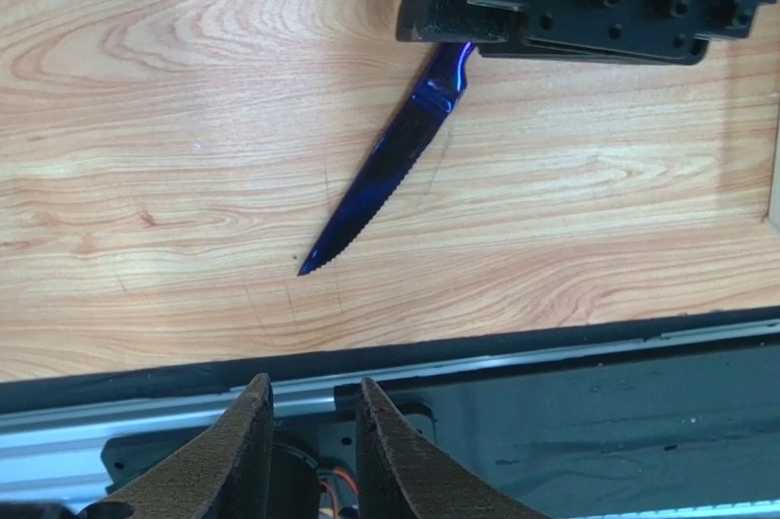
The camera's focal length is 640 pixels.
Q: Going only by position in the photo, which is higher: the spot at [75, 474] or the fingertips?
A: the fingertips
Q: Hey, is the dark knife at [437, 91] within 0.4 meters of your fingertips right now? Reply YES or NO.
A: YES
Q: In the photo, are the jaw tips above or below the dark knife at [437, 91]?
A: below
